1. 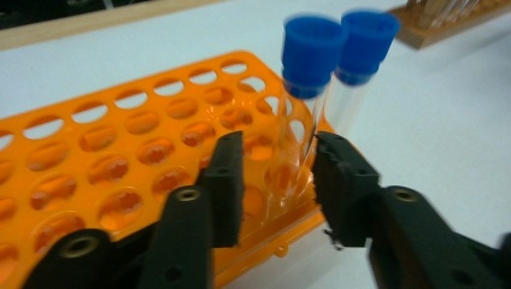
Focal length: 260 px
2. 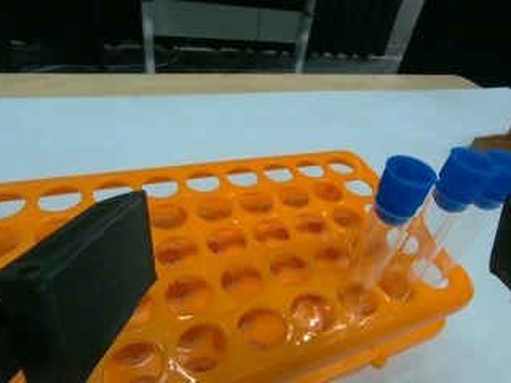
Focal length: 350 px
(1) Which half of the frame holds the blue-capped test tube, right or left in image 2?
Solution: Right
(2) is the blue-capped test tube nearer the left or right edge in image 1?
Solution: Right
